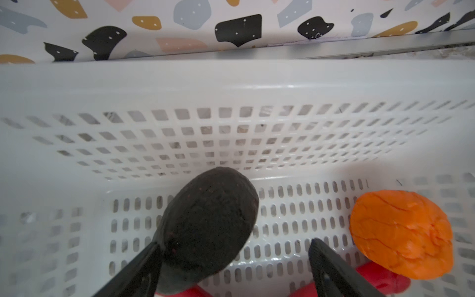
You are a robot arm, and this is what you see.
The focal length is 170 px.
The three-part move needed to put the fingertips on the white perforated plastic basket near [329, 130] is 2.4in right, 2.1in up and 1.5in forward.
The arm's lateral step to align the jaws with the black oval toy food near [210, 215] is 0.5in left.
The gap between the jaw tips and the orange toy fruit is about 4.7in.
